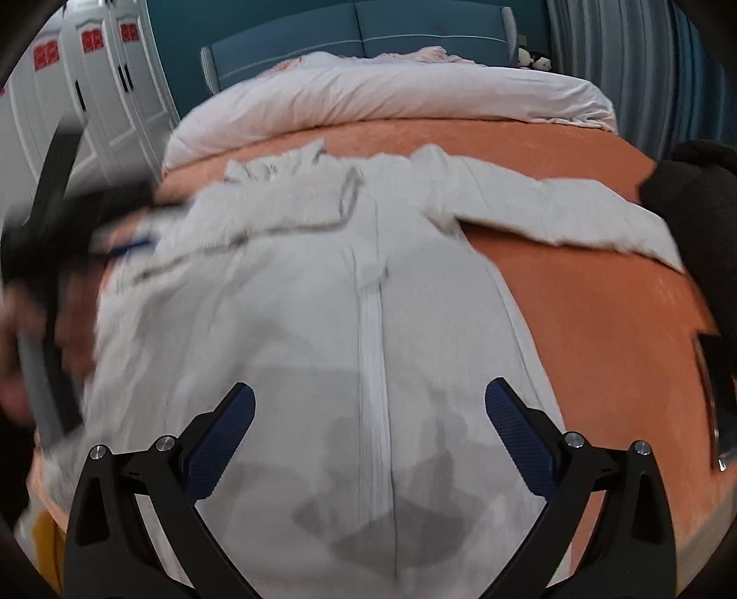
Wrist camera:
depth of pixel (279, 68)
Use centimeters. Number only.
106.6
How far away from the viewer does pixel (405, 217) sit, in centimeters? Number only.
30.6
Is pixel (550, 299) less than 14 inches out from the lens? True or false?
True
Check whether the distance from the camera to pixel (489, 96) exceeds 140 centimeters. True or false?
False
